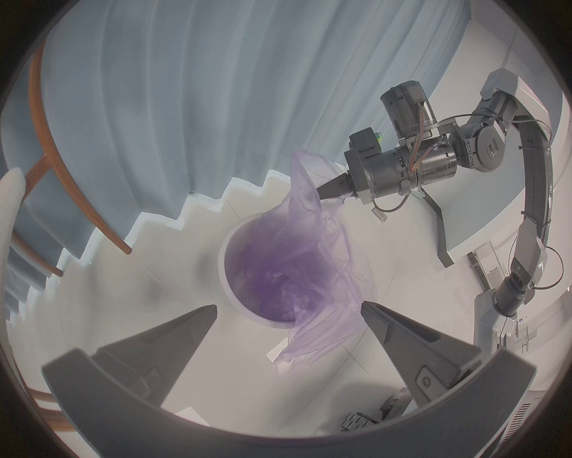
Q1. Please determine whether pixel (192, 199) is closer to the camera than pixel (232, 247). (Y/N)
A1. N

Q2. Find the distance between pixel (235, 130) and the camera. Answer in a sentence.
A2. The camera sees pixel (235, 130) at a depth of 0.45 meters.

Q3. What's the range from the camera to pixel (402, 238)? Answer in a sentence.
A3. From the lens, pixel (402, 238) is about 0.87 meters away.

Q4. Is the camera closer to pixel (219, 119) than to pixel (248, 292)? (Y/N)
A4. Y

